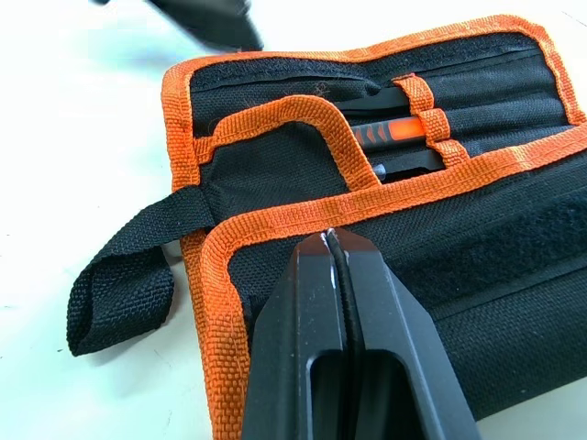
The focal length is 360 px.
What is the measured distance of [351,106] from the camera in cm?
14.3

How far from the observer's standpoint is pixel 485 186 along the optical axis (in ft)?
0.377

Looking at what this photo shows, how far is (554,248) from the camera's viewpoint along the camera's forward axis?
103 mm

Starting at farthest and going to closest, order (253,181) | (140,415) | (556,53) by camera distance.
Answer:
(556,53) → (253,181) → (140,415)

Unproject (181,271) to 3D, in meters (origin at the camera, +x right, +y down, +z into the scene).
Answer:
(-0.036, 0.016, 0.117)

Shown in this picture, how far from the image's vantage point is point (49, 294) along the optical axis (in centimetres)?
11.3

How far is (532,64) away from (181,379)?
0.190 meters

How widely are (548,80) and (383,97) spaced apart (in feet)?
0.262

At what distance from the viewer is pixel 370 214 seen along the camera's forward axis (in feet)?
0.368

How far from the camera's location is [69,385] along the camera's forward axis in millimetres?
98

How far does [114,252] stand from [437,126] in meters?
0.118

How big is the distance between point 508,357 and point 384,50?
0.124 meters

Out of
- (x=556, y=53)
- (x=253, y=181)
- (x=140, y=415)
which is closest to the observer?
(x=140, y=415)

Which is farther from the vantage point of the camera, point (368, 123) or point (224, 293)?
point (368, 123)

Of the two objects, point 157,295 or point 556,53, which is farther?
point 556,53

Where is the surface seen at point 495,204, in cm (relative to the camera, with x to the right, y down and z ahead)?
(6.1, -0.5, 11.0)

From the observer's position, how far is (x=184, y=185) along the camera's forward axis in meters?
0.123

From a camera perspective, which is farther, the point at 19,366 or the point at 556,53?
the point at 556,53

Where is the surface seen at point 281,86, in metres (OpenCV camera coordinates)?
(-0.005, -0.051, 0.140)

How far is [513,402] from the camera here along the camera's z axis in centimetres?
8.9

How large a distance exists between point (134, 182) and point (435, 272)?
0.359ft

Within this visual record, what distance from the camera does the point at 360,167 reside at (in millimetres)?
122

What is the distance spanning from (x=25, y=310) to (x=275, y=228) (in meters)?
0.080
